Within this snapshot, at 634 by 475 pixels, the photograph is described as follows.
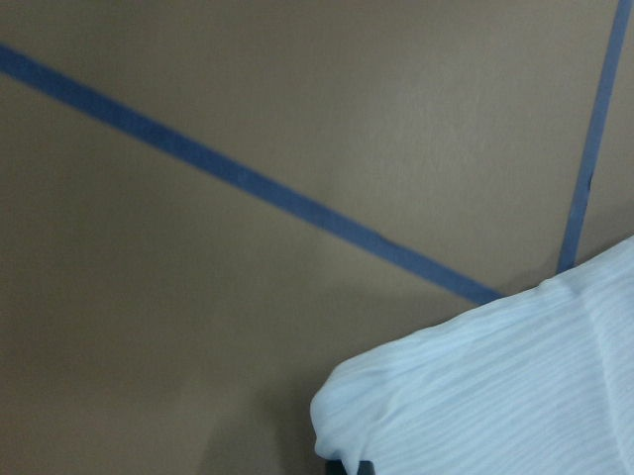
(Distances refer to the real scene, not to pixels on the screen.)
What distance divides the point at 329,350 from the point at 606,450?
5.92 inches

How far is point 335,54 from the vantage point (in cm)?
21.4

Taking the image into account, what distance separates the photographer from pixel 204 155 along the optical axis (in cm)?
18.8

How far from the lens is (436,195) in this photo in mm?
218

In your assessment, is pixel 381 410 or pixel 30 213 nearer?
pixel 30 213

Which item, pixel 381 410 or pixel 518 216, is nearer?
pixel 381 410

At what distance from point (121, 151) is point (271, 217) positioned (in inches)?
2.51

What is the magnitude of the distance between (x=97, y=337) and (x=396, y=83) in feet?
0.56

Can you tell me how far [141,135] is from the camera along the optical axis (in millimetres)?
182

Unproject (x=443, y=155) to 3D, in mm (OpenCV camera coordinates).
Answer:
(61, -41, 222)

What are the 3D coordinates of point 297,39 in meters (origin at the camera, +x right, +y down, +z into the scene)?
(-0.009, -0.092, 0.210)

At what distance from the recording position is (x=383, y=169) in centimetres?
21.2

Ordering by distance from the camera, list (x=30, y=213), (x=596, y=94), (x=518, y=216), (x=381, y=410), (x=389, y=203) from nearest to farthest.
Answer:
(x=30, y=213) → (x=381, y=410) → (x=389, y=203) → (x=518, y=216) → (x=596, y=94)

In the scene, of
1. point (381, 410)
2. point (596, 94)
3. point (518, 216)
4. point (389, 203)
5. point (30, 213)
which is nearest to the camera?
point (30, 213)

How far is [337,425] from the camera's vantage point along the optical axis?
179mm

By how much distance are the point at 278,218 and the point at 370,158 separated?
0.05 meters

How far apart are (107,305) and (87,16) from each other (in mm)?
115

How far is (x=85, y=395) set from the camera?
0.540 ft

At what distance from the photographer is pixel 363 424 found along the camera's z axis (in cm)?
18.4

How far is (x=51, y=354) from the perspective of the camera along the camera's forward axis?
0.16 m

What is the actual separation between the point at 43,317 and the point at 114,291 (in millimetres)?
25

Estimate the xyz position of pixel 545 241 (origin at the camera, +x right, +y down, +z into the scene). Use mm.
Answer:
(115, 1, 233)

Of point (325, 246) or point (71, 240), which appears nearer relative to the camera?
point (71, 240)
